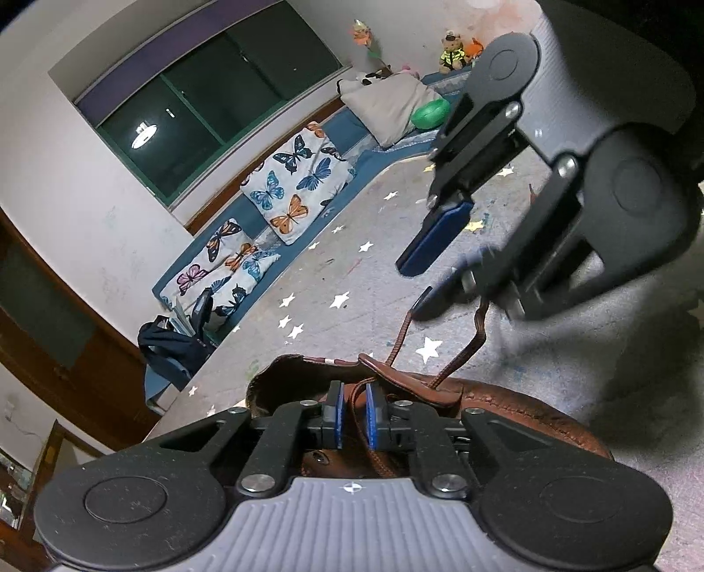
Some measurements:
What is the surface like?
It is a grey surface scattered with white star shapes.
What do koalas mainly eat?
Koalas mainly eat eucalyptus leaves.
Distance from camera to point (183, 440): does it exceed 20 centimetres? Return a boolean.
False
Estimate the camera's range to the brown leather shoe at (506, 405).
15.0 centimetres
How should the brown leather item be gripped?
Gently, by its upper edge.
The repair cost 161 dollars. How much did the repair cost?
The repair cost 161 dollars.
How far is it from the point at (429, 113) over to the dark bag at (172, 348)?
173.7 centimetres
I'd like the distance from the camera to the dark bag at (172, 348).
109.6 centimetres
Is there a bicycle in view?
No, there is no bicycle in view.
